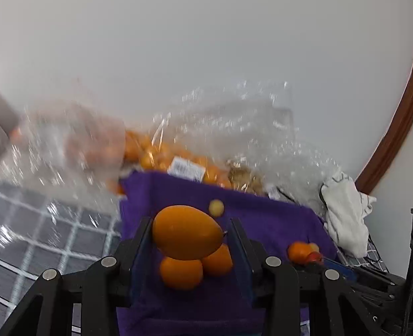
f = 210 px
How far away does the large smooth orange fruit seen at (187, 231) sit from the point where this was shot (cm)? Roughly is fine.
11
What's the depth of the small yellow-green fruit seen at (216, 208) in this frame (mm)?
298
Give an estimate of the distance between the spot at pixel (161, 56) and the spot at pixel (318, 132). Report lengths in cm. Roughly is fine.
40
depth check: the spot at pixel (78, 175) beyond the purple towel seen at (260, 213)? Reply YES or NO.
NO
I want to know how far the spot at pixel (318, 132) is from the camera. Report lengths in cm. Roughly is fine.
46
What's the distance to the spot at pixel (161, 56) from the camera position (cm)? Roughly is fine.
32
